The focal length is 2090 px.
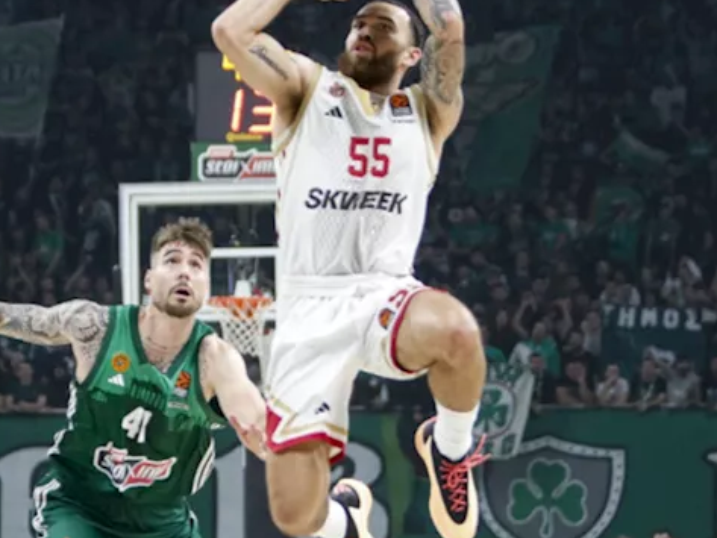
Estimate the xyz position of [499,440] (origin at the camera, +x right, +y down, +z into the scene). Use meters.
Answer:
(1.38, 1.68, 20.51)

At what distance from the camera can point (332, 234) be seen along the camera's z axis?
785cm

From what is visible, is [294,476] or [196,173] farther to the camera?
[196,173]

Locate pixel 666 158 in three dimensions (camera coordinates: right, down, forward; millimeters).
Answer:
(3834, -1371, 26552)

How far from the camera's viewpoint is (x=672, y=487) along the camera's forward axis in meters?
20.6

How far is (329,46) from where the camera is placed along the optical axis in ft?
89.6

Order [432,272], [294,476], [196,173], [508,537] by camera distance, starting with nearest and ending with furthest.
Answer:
[294,476] → [196,173] → [508,537] → [432,272]

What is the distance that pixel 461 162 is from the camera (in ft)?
87.3

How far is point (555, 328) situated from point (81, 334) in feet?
50.3

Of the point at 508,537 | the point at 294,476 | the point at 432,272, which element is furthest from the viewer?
the point at 432,272

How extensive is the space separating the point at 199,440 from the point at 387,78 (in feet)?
5.06

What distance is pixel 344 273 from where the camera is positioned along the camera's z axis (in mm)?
7856

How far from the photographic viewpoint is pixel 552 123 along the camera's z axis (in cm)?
2687

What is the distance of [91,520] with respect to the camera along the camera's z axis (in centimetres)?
801

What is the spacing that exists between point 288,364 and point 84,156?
18.8 m

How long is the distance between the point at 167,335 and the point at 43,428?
1281cm

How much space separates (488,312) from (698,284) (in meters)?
2.39

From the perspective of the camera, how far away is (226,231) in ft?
59.8

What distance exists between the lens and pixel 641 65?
2733cm

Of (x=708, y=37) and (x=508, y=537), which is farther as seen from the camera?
(x=708, y=37)

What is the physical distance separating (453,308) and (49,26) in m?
21.2

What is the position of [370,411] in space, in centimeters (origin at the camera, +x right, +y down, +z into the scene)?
(12, 141, 2070)

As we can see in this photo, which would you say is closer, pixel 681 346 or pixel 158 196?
pixel 158 196
